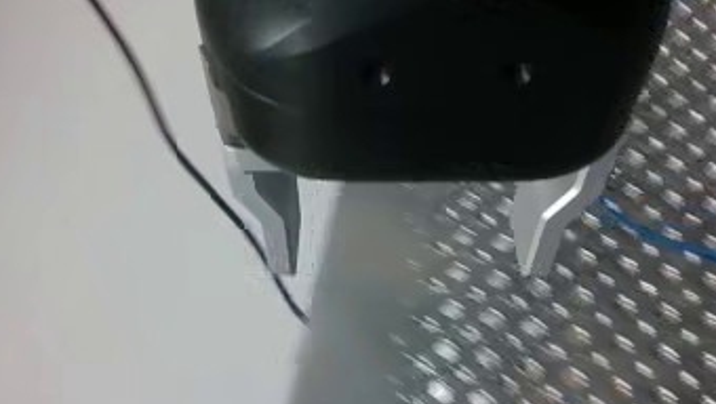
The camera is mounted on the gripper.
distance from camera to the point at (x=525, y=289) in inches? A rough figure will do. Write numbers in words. Thirteen inches
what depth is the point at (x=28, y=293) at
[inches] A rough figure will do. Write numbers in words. Fourteen inches
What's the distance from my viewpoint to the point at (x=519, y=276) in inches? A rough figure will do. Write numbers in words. Thirteen inches
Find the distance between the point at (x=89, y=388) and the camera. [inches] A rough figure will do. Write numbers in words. Thirteen inches
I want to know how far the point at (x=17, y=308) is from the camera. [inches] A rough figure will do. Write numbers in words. Fourteen inches
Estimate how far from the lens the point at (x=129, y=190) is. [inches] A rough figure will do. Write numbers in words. Fourteen inches
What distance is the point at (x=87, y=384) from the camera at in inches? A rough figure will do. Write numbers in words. Thirteen inches
